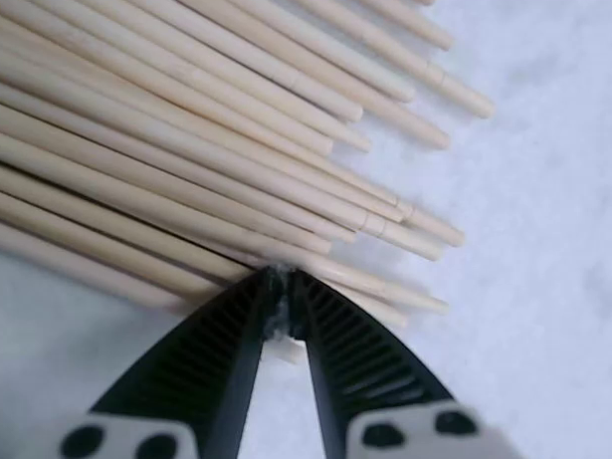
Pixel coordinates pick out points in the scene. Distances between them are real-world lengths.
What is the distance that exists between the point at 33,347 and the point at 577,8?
212 millimetres

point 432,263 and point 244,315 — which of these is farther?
point 432,263

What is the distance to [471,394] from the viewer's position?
0.543ft

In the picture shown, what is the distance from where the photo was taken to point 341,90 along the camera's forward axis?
0.142 metres

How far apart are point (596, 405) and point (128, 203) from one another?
193 millimetres

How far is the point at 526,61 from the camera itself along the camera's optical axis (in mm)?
161

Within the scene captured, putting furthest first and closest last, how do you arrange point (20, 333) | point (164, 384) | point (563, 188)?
point (563, 188) > point (20, 333) > point (164, 384)

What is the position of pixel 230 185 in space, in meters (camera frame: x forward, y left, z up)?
(0.130, 0.022, 0.013)

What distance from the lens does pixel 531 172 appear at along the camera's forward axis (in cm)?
16.5

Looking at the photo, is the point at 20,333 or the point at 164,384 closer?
the point at 164,384

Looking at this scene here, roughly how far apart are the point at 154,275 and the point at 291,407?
0.061 m

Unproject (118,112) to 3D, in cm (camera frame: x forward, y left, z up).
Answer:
(12.3, 5.0, 3.2)

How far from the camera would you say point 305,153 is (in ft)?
0.456

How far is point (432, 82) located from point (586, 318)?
112 mm

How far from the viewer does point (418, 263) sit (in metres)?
0.157

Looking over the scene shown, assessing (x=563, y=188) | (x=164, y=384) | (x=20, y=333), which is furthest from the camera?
(x=563, y=188)

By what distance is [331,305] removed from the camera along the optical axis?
11.6cm

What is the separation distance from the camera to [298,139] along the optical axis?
139mm

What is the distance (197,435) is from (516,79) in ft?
0.507

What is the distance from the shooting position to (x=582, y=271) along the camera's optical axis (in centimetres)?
17.4

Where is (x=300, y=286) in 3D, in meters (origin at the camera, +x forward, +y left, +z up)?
(0.124, 0.002, -0.016)

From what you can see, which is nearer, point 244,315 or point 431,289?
point 244,315

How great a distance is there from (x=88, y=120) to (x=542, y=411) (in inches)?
7.44
